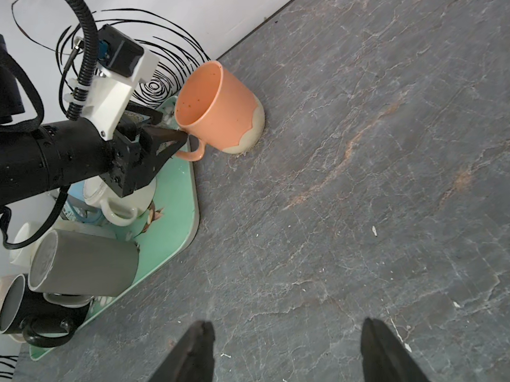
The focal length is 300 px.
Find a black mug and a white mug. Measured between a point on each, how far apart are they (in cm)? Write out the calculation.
Black mug: pixel (31, 317), depth: about 45.0 cm
White mug: pixel (121, 210), depth: about 48.4 cm
Gap across the image: about 18.4 cm
Depth gap = 48.4 - 45.0 = 3.4 cm
Total distance = sqrt(gap across the image^2 + depth gap^2) = sqrt(18.4^2 + 3.4^2) = 18.7 cm
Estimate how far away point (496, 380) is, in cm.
19.9
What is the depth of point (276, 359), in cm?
29.3
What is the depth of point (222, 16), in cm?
55.5
